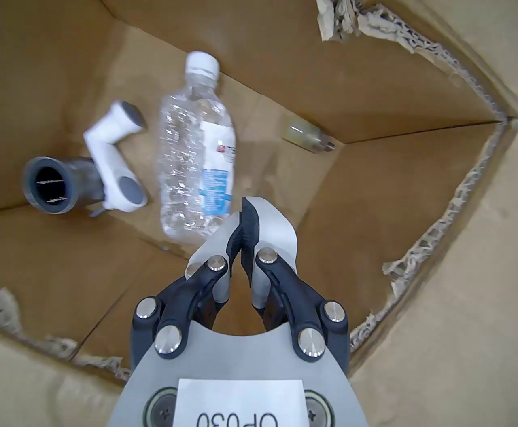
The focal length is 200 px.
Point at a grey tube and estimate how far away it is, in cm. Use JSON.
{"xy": [49, 185], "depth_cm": 17.1}
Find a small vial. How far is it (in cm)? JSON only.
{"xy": [307, 135], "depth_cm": 20.3}
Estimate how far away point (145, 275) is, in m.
0.196
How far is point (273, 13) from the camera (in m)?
0.096
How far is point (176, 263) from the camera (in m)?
0.233
